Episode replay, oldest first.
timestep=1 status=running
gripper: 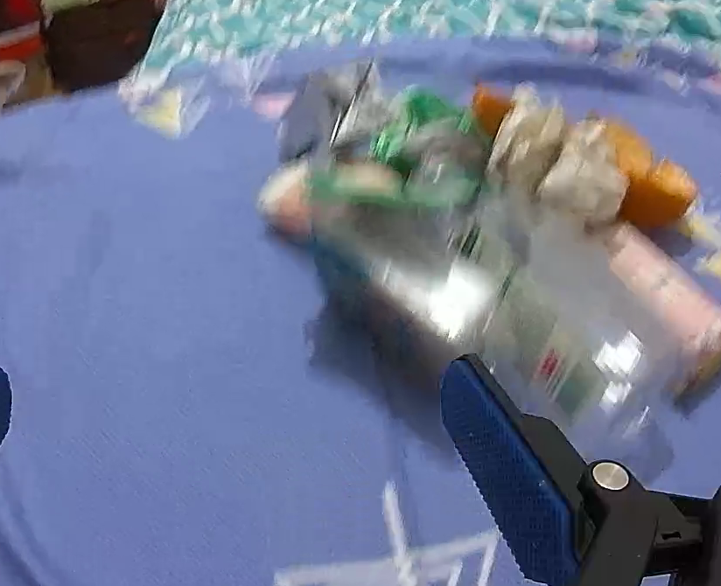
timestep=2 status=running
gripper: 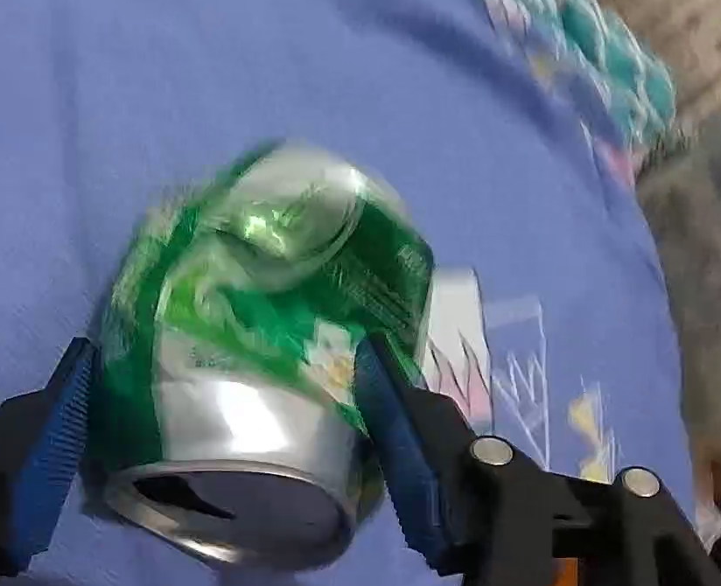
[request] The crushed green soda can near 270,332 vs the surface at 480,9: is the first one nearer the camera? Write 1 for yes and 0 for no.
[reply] 1
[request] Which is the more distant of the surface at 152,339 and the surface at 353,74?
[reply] Looks like the surface at 353,74.
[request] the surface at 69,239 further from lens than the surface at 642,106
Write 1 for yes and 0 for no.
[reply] 0
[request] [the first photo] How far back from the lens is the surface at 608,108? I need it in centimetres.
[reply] Roughly 54.1 centimeters.
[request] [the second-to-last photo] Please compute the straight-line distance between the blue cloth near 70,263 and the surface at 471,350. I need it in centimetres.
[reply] Just about 27.3 centimeters.
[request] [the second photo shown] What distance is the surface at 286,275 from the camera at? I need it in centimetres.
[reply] I'd say 11.8 centimeters.
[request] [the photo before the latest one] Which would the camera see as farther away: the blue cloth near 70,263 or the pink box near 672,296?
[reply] The blue cloth is more distant.
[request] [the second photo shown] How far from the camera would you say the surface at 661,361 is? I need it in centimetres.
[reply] About 47.7 centimeters.
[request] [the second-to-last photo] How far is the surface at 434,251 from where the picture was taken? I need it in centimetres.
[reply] Approximately 24.2 centimeters.
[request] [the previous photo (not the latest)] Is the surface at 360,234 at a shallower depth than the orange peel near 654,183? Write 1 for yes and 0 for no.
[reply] 1
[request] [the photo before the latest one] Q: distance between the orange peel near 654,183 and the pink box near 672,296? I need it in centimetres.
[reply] Approximately 9.7 centimeters.
